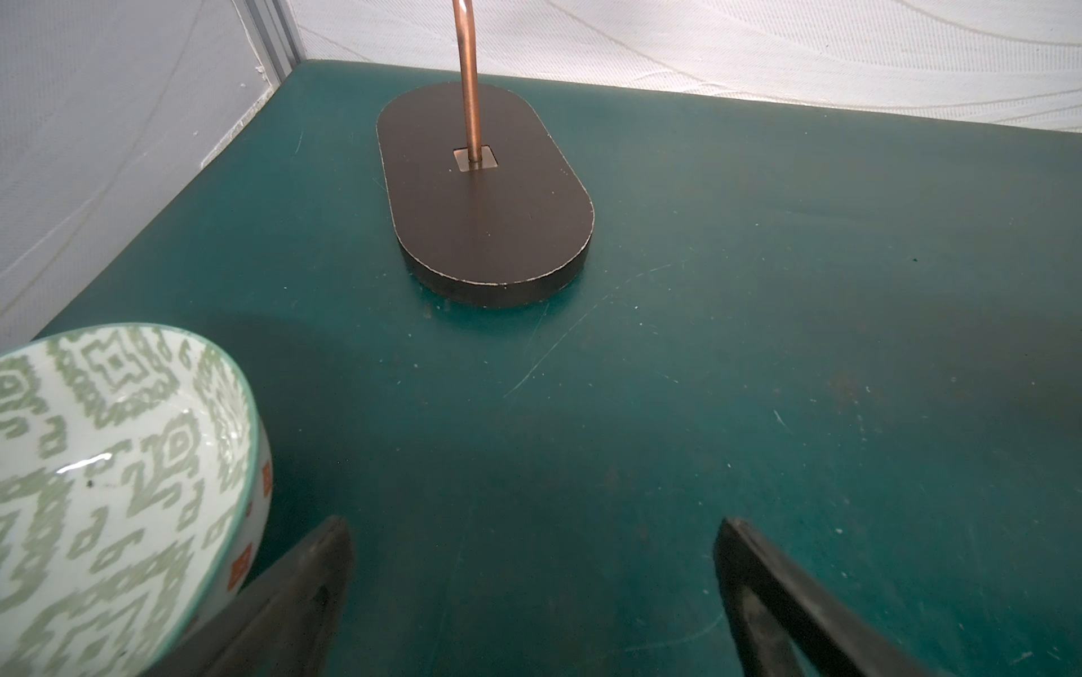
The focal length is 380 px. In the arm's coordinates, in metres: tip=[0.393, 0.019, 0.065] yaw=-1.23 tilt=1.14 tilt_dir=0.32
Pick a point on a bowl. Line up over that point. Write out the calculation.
Bowl: pixel (137, 475)
Going straight down, the gripper lands at: (530, 574)
Gap right in the picture ≈ -0.150 m
Gap up in the picture ≈ 0.029 m
Picture right, in the arm's axes = (cos(yaw), sin(yaw)) = (cos(-1.23), sin(-1.23)) = (0.334, -0.942)
Picture up, in the arm's axes = (-sin(yaw), cos(yaw)) = (0.942, 0.334)
Move = gap right * picture right + gap up * picture up = -0.150 * (0.334, -0.942) + 0.029 * (0.942, 0.334) = (-0.023, 0.151) m
Goal = tip + move = (0.393, 0.019) + (-0.023, 0.151) = (0.370, 0.170) m
Distance to move = sqrt((-0.023)^2 + 0.151^2) = 0.153 m
Lined up before the move (within 0.02 m)? 0.153 >= 0.02, so no
